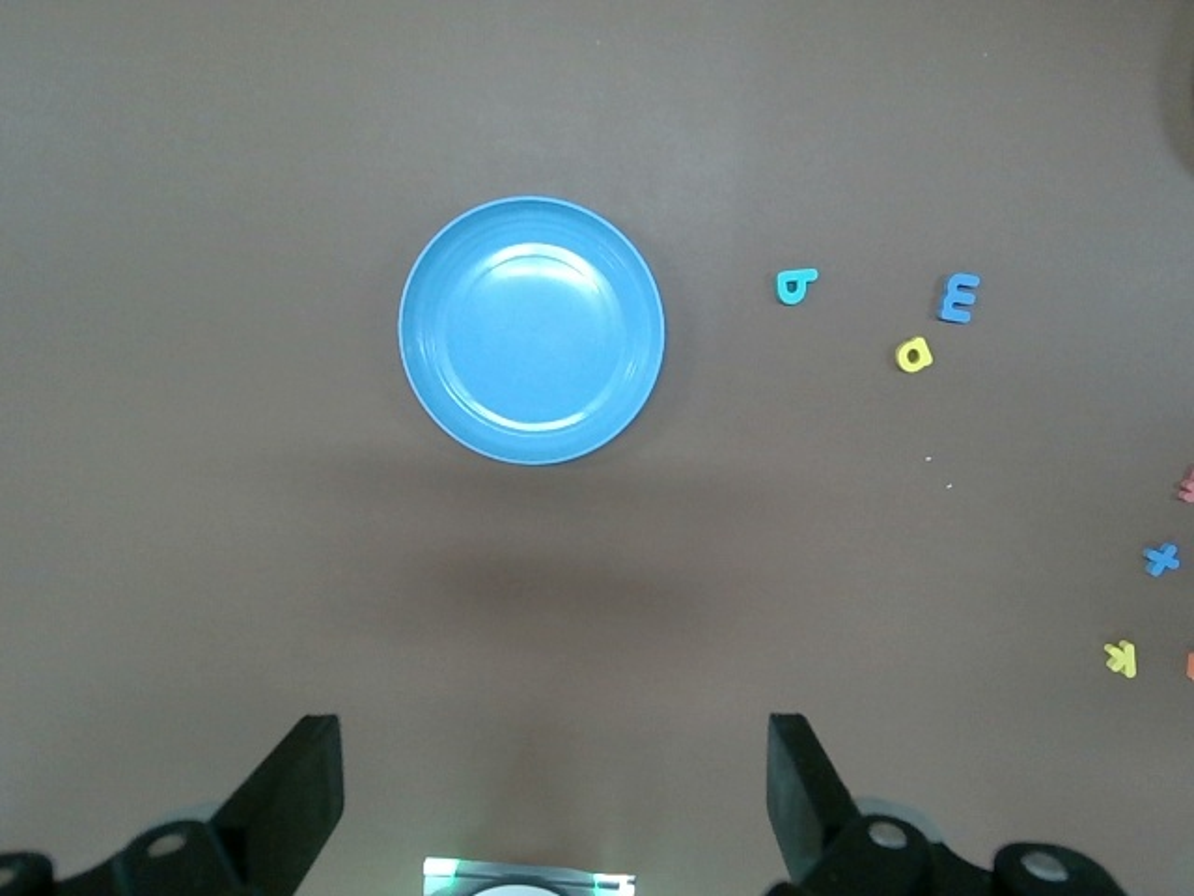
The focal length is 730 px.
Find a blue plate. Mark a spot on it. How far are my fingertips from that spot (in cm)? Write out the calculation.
Where the fingertips would meet: pixel (557, 729), depth ≈ 16.4 cm
Blue plate: pixel (532, 308), depth ≈ 55.2 cm
Forward = object depth - fingertip depth = 55.2 - 16.4 = 38.8 cm
Right of the fingertips ≈ -4.3 cm
Down from the fingertips ≈ -17.4 cm
Total distance = √(forward² + right² + down²) = √(38.8² + (-4.3)² + (-17.4)²) = 42.7 cm
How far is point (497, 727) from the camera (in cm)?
63.5
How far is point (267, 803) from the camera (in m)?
0.116
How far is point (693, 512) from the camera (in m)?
0.598
